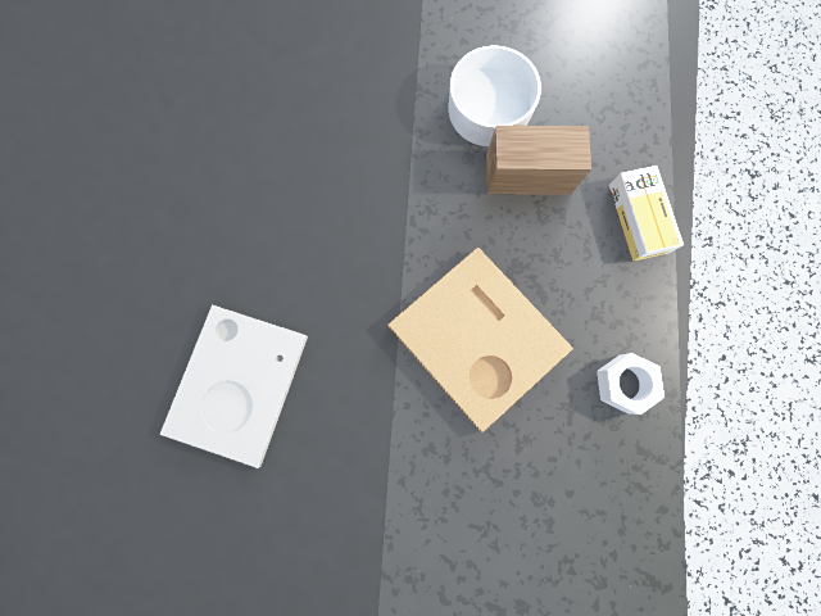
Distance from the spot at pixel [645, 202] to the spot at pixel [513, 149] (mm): 112mm
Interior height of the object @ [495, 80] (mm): 23mm
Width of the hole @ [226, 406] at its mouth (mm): 39mm
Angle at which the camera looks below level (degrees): 80°
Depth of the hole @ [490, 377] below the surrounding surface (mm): 8mm
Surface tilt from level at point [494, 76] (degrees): 1°
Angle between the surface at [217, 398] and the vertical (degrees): 90°
